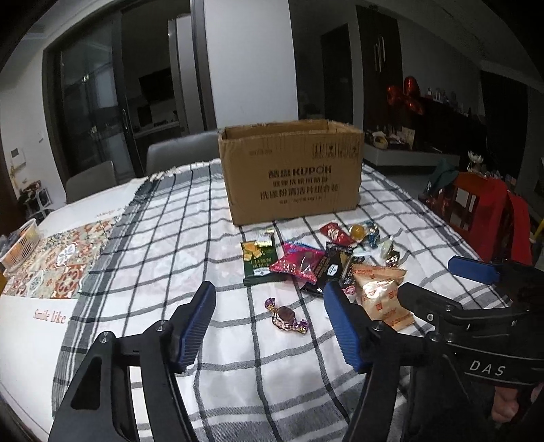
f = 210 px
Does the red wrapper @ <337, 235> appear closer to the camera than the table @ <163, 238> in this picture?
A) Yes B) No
A
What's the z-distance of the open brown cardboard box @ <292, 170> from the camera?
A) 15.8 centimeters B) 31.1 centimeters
B
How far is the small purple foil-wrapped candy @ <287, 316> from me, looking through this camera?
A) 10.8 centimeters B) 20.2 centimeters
B
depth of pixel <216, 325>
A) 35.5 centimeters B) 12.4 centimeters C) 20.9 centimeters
C
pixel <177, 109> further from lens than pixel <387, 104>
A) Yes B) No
B
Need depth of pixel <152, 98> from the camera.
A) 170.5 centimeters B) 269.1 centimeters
B
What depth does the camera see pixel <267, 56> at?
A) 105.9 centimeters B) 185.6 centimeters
A
